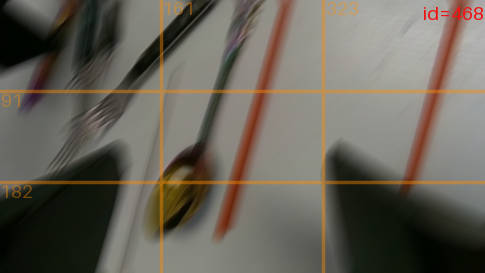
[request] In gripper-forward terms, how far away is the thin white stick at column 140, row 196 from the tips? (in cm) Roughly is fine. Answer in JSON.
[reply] {"answer_cm": 6}
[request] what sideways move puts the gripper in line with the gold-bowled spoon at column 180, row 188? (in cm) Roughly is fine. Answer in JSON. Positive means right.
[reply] {"right_cm": -4}
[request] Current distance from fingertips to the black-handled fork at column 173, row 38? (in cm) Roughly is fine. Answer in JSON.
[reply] {"answer_cm": 17}
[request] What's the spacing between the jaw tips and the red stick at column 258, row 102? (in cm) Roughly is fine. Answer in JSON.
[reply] {"answer_cm": 12}
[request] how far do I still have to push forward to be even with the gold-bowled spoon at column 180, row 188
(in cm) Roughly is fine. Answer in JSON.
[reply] {"answer_cm": 5}
